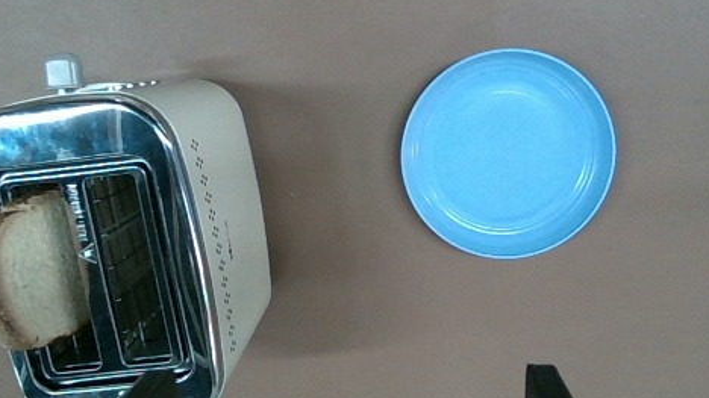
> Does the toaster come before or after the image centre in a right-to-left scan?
After
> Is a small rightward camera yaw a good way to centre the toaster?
No
